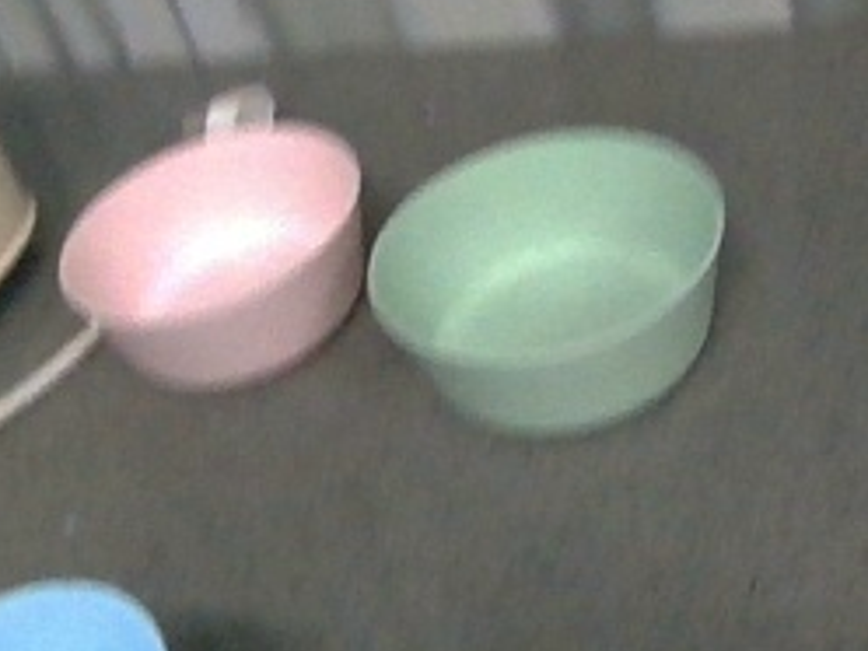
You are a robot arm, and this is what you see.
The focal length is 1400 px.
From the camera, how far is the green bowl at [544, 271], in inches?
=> 20.1
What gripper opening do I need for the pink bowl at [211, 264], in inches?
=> 4.6
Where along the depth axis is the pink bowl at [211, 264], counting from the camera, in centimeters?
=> 56.7
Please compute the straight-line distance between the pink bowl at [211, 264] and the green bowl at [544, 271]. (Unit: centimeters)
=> 14.0
